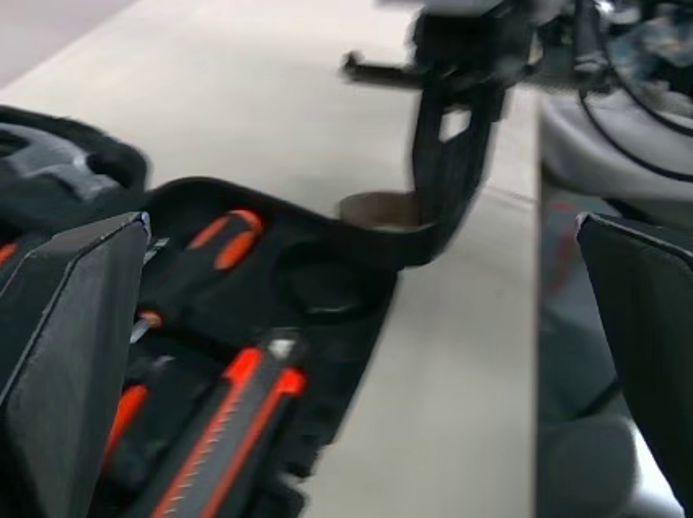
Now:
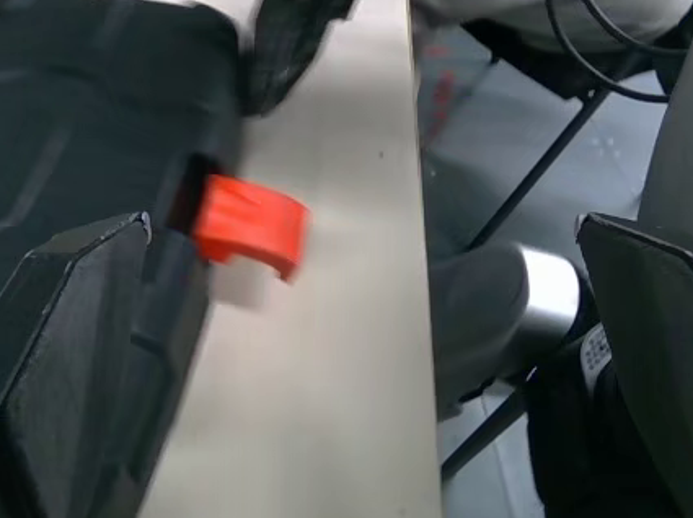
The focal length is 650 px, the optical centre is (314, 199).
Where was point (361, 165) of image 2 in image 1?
[476, 311]
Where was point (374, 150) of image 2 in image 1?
[490, 299]
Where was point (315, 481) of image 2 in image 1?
out of view
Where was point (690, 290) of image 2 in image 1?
on the gripper
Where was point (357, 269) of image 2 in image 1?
[462, 413]
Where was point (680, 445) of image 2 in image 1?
on the gripper
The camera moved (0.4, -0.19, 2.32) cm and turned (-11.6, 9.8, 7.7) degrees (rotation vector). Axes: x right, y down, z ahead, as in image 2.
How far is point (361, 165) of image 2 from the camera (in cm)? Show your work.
Same point in image 1: (476, 311)
Lens distortion: small
With the camera's turn undone = (476, 311) rotated by (11.6, -9.8, -7.7) degrees = (365, 163)
Parallax in x = 365 - 361 = 4 px, too small to triangulate
Depth by eye ≈ 31.6 cm
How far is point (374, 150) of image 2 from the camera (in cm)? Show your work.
Same point in image 1: (490, 299)
Lens distortion: small
With the camera's turn undone = (490, 299) rotated by (11.6, -9.8, -7.7) degrees = (377, 149)
Parallax in x = 377 - 374 = 3 px, too small to triangulate
Depth by eye ≈ 32.4 cm
